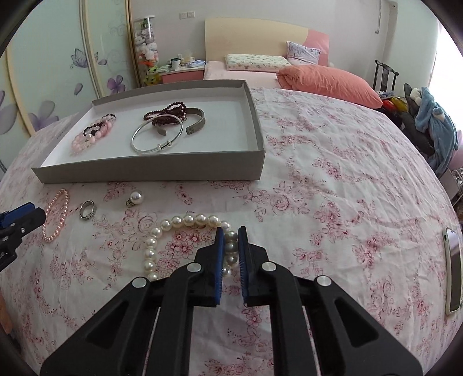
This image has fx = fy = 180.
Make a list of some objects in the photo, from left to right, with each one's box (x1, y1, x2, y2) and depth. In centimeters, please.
- gray shallow box: [33, 80, 265, 183]; 19.4 cm
- pink bead bracelet: [71, 114, 116, 154]; 21.9 cm
- pearl earring: [126, 190, 144, 207]; 14.0 cm
- pink nightstand: [161, 66, 204, 83]; 152.2 cm
- patterned pillow: [225, 54, 291, 73]; 137.0 cm
- coral pink blanket: [277, 64, 383, 109]; 82.4 cm
- patterned pillow: [287, 41, 321, 65]; 148.0 cm

